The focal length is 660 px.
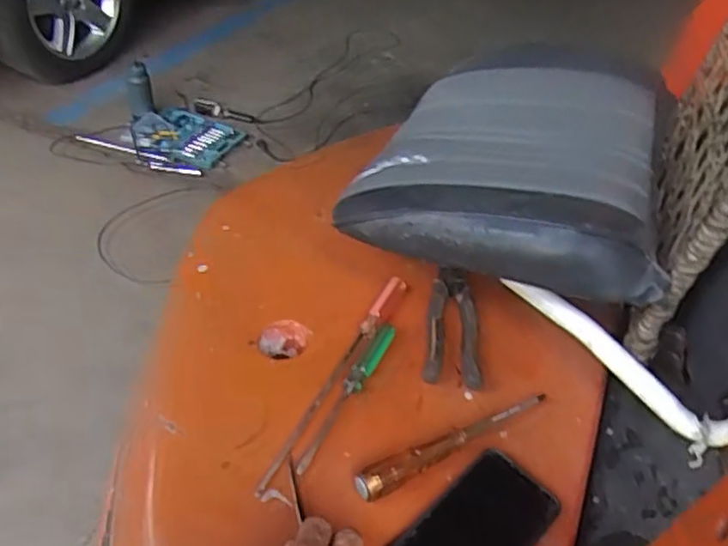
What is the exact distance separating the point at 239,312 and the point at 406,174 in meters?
0.223

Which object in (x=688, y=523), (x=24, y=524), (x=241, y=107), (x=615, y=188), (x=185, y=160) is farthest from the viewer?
(x=241, y=107)

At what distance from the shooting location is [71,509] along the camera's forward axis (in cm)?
142.9

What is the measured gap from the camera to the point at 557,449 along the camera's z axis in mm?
606

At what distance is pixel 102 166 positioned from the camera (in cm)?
223.0

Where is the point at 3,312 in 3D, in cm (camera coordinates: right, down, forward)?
(-96.7, 10.5, 177.0)

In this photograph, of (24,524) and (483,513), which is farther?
(24,524)

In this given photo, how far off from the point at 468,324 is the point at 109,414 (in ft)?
3.932

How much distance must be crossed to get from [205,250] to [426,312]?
0.947ft

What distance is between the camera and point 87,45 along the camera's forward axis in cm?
247.9

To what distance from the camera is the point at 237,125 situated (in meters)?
2.410

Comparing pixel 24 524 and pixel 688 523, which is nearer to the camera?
pixel 688 523

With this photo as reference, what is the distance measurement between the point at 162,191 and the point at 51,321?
23.84 inches

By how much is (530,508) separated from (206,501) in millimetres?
273

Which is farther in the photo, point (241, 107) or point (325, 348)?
point (241, 107)

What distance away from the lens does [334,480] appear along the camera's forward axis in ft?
1.884

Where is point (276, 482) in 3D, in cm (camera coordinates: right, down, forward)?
(-7.4, 17.8, 56.0)

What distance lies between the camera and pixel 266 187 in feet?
2.869

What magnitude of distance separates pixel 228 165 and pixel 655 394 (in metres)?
1.943

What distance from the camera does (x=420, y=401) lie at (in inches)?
24.68

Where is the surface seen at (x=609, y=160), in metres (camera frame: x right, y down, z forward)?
(0.244, -0.112, 0.658)

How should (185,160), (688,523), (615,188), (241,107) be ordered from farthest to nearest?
1. (241,107)
2. (185,160)
3. (615,188)
4. (688,523)

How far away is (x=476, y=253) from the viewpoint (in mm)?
560
